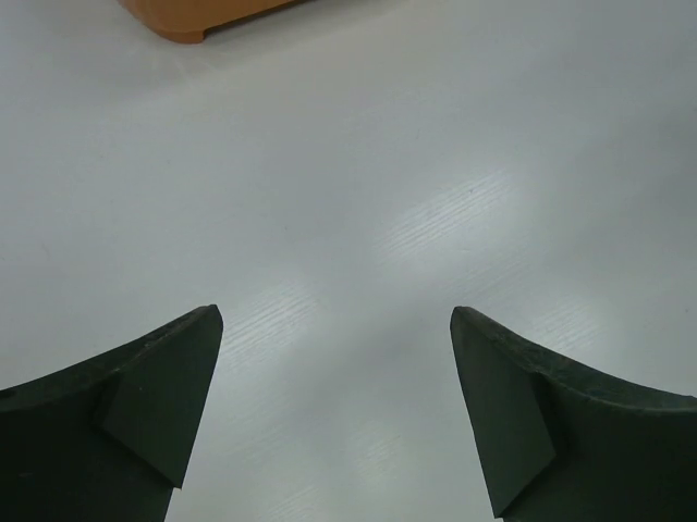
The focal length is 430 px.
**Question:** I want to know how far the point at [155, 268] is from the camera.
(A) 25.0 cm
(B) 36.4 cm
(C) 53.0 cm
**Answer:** B

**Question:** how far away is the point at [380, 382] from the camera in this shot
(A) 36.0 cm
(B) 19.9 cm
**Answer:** A

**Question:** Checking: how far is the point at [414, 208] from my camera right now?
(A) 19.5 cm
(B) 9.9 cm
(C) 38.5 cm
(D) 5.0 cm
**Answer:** C

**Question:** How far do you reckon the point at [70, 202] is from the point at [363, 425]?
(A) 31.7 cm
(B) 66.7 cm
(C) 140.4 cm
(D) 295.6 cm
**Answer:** A

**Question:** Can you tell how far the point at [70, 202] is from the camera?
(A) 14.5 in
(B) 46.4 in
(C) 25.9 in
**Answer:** A

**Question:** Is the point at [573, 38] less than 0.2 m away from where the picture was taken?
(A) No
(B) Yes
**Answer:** A

